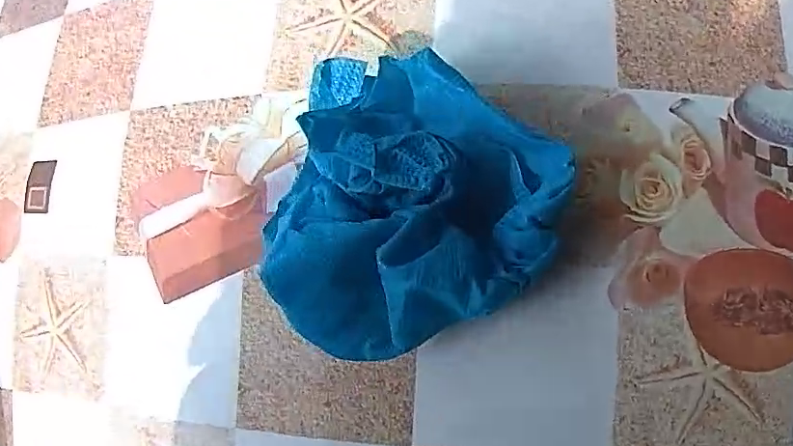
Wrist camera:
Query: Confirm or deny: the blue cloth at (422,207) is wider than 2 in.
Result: yes
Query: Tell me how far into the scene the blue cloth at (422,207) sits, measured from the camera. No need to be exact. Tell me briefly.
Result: Relative to the camera, the blue cloth at (422,207) sits at a depth of 6 in.
